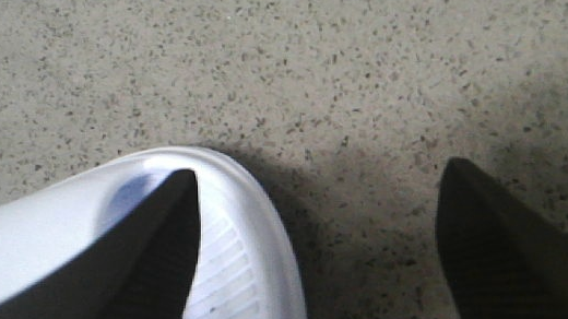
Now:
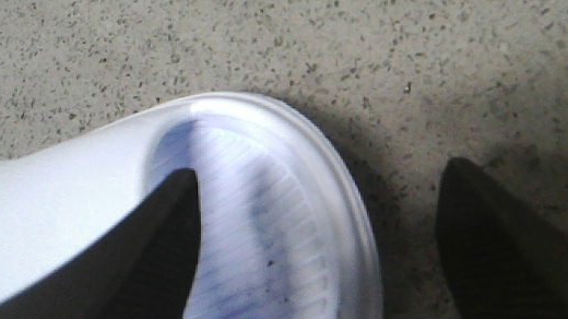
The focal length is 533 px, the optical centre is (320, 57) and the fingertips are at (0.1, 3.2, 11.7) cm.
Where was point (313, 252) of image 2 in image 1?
[249, 297]
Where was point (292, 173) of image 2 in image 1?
[233, 225]
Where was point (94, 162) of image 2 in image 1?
[51, 217]
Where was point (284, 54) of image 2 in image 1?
[236, 108]
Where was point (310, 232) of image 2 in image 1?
[248, 279]
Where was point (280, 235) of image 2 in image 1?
[221, 283]
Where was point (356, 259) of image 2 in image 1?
[286, 304]
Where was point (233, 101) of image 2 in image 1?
[183, 156]
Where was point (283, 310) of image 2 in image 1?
out of view
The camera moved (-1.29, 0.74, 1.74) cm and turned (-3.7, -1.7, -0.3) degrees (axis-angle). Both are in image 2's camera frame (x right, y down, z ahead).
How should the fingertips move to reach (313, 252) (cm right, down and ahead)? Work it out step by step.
Match in image 1: (249, 297)
Lens distortion: small
Corrected for the turn = (249, 297) rotated by (3.7, 1.7, 0.3) degrees = (266, 256)
Shift in x = 266 - 313 = -47 px
Pixels from centre = 266 - 320 = -54 px
Depth = (focal length * move right - pixels from centre * move ahead) / shift = (533 * (-1.29) - (-54) * 1.74) / (-47) = (-687.57 - (-93.96)) / (-47) = -593.61 / (-47) = 12.6 cm
Right of the camera = (x - centre x) * depth / focal length = (313 - 320) * 12.6 / 533 = -0.2 cm
Down from the camera = (y - centre y) * depth / focal length = (252 - 57) * 12.6 / 533 = 4.6 cm
From the fingertips = (right, down, depth) - fingertips = (-0.2, 4.6, 12.6) - (0.1, 3.2, 11.7) = (-0.3, 1.4, 0.9) cm
Is that point where the fingertips would close? maybe
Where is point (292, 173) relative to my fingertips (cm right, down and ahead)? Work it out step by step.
Match in image 1: (233, 225)
Lens distortion: small
Corrected for the turn = (233, 225) rotated by (3.7, 1.7, 0.3) degrees = (250, 187)
Shift in x = 250 - 292 = -42 px
Pixels from centre = 250 - 320 = -70 px
Depth = (focal length * move right - pixels from centre * move ahead) / shift = (533 * (-1.29) - (-70) * 1.74) / (-42) = (-687.57 - (-121.8)) / (-42) = -565.77 / (-42) = 13.5 cm
Right of the camera = (x - centre x) * depth / focal length = (292 - 320) * 13.5 / 533 = -0.7 cm
Down from the camera = (y - centre y) * depth / focal length = (173 - 57) * 13.5 / 533 = 2.9 cm
From the fingertips = (right, down, depth) - fingertips = (-0.7, 2.9, 13.5) - (0.1, 3.2, 11.7) = (-0.8, -0.3, 1.8) cm
Is that point where the fingertips would close? no
